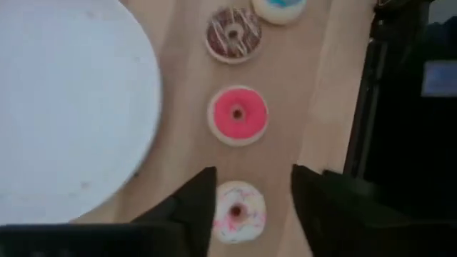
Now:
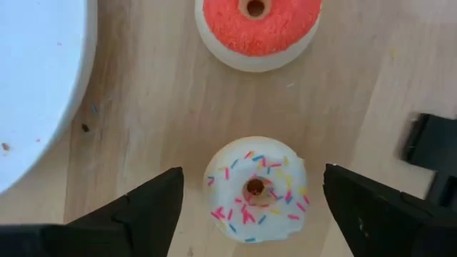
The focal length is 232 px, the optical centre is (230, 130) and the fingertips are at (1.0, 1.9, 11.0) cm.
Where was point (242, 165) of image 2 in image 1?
[229, 194]
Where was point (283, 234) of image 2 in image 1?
[252, 236]
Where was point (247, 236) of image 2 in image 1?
[231, 238]
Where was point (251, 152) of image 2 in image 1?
[234, 187]
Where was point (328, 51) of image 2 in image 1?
[274, 136]
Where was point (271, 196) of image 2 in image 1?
[245, 215]
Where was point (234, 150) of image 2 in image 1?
[226, 186]
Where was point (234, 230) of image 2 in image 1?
[224, 234]
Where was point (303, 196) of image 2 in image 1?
[262, 213]
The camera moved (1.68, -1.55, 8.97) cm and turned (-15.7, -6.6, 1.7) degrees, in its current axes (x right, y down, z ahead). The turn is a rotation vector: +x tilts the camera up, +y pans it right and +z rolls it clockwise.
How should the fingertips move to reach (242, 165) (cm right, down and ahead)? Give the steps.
In image 1: (229, 194)
Lens distortion: small
Without the rotation = (229, 194) rotated by (15.7, 6.6, -1.7) degrees = (256, 129)
Parallax in y = 129 − 165 = -36 px
Pixels from centre = 129 − 130 = -1 px
Depth = (focal length × move down − pixels from centre × move ahead) / parallax = (232 × (-1.55) − (-1) × 8.97) / (-36) = (-359.6 − (-8.97)) / (-36) = -350.63 / (-36) = 9.7 cm
Right of the camera = (x − centre x) × depth / focal length = (242 − 230) × 9.7 / 232 = 0.5 cm
Down from the camera = (y − centre y) × depth / focal length = (165 − 130) × 9.7 / 232 = 1.5 cm
From the fingertips = (right, down, depth) − fingertips = (0.5, 1.5, 9.7) − (1.0, 1.9, 11.0) = (-0.5, -0.4, -1.3) cm
Would the fingertips close on that exact spot? yes
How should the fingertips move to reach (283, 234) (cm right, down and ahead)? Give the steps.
In image 1: (252, 236)
Lens distortion: small
Without the rotation = (252, 236) rotated by (15.7, 6.6, -1.7) degrees = (279, 166)
Parallax in y = 166 − 234 = -68 px
Pixels from centre = 166 − 130 = 36 px
Depth = (focal length × move down − pixels from centre × move ahead) / parallax = (232 × (-1.55) − 36 × 8.97) / (-68) = (-359.6 − 322.92) / (-68) = -682.52 / (-68) = 10.0 cm
Right of the camera = (x − centre x) × depth / focal length = (283 − 230) × 10.0 / 232 = 2.3 cm
Down from the camera = (y − centre y) × depth / focal length = (234 − 130) × 10.0 / 232 = 4.5 cm
From the fingertips = (right, down, depth) − fingertips = (2.3, 4.5, 10.0) − (1.0, 1.9, 11.0) = (1.3, 2.6, -1.0) cm
Would the fingertips close on that exact spot? no
